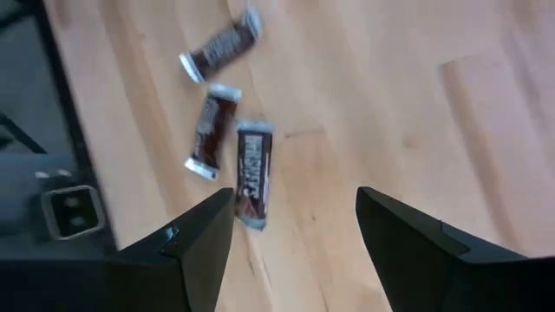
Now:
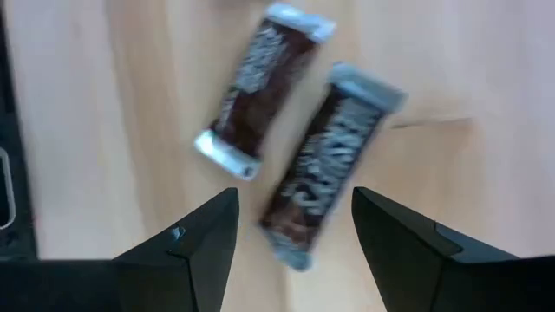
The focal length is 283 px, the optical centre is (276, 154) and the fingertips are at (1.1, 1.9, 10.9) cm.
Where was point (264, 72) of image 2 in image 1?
[211, 123]
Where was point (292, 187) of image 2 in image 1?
[241, 187]
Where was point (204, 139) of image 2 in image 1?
[189, 162]
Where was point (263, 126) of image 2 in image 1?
[216, 150]
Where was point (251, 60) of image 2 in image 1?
[204, 117]
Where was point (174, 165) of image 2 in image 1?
[177, 178]
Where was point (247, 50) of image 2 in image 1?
[203, 111]
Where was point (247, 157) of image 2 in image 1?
[212, 168]
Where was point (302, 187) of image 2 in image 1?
[245, 186]
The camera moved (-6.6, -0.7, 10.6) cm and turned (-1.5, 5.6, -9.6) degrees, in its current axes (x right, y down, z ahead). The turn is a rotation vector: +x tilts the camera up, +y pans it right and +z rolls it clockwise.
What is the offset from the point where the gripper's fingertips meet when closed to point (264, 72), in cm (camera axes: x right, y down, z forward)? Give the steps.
In image 1: (211, 123)
Lens distortion: small
Corrected for the turn = (211, 123) rotated by (1.5, -5.6, 9.6) degrees = (188, 101)
Shift in x = 188 - 264 = -76 px
Pixels from centre = 188 - 276 = -88 px
Depth = (focal length * move right - pixels from centre * move ahead) / shift = (283 * (-6.6) - (-88) * 10.6) / (-76) = (-1867.8 - (-932.8)) / (-76) = -935 / (-76) = 12.3 cm
Right of the camera = (x - centre x) * depth / focal length = (264 - 276) * 12.3 / 283 = -0.5 cm
Down from the camera = (y - centre y) * depth / focal length = (72 - 154) * 12.3 / 283 = -3.6 cm
From the fingertips = (right, down, depth) - fingertips = (-0.5, -3.6, 12.3) - (1.1, 1.9, 10.9) = (-1.6, -5.5, 1.4) cm
Between the fingers? no
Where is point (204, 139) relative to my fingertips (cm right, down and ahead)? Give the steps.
In image 1: (189, 162)
Lens distortion: small
Corrected for the turn = (189, 162) rotated by (1.5, -5.6, 9.6) degrees = (158, 137)
Shift in x = 158 - 204 = -46 px
Pixels from centre = 158 - 276 = -118 px
Depth = (focal length * move right - pixels from centre * move ahead) / shift = (283 * (-6.6) - (-118) * 10.6) / (-46) = (-1867.8 - (-1250.8)) / (-46) = -617 / (-46) = 13.4 cm
Right of the camera = (x - centre x) * depth / focal length = (204 - 276) * 13.4 / 283 = -3.4 cm
Down from the camera = (y - centre y) * depth / focal length = (139 - 154) * 13.4 / 283 = -0.7 cm
From the fingertips = (right, down, depth) - fingertips = (-3.4, -0.7, 13.4) - (1.1, 1.9, 10.9) = (-4.5, -2.6, 2.5) cm
Between the fingers? no
